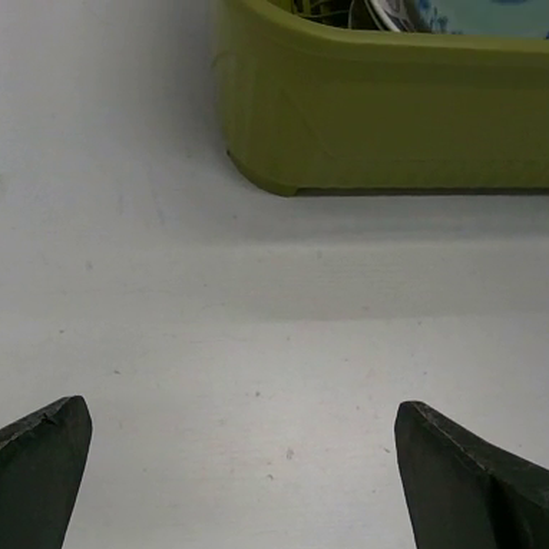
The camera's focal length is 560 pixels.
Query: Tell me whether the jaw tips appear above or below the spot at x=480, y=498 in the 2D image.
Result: In the 2D image, the jaw tips are above the spot at x=480, y=498.
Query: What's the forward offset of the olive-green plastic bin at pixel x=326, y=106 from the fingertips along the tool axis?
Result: In the gripper's forward direction, the gap from the tips to the olive-green plastic bin at pixel x=326, y=106 measures 233 mm.
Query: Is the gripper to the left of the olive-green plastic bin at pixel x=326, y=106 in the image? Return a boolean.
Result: true
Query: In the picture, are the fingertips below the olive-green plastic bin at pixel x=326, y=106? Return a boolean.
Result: True.
